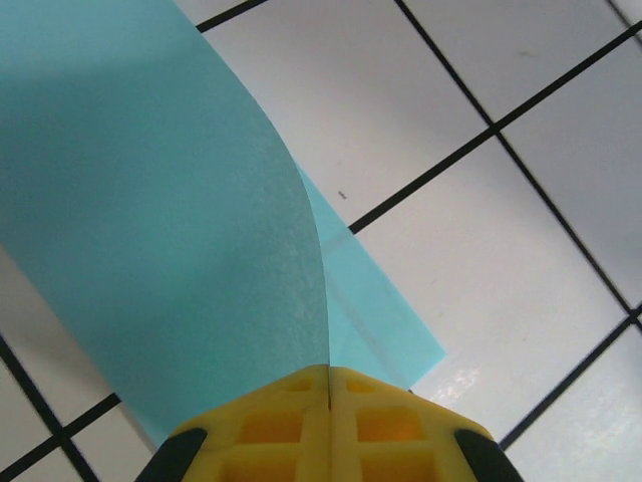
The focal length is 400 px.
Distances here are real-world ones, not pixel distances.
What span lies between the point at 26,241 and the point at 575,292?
21.1cm

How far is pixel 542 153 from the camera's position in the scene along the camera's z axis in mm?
175

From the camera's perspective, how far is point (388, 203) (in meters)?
0.16

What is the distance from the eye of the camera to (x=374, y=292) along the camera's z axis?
0.15m

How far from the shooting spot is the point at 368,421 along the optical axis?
71mm

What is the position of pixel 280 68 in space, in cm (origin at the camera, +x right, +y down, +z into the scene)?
(-1.6, -7.0, 16.0)

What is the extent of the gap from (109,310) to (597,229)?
200 millimetres

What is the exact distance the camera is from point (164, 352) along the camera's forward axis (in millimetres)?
134

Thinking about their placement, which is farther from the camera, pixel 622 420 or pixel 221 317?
pixel 622 420

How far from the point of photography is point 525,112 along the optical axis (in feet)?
0.58

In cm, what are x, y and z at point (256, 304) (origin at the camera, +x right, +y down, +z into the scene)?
(-2.3, 2.2, 14.2)

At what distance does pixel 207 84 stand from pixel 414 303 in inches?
4.57

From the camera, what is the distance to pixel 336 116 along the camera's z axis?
160 millimetres

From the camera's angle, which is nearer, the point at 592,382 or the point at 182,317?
the point at 182,317

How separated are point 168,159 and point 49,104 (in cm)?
4.6

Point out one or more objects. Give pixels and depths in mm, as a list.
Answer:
- worktop (522, 231): 167 mm

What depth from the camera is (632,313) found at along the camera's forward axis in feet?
0.55

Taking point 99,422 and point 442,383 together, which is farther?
point 442,383
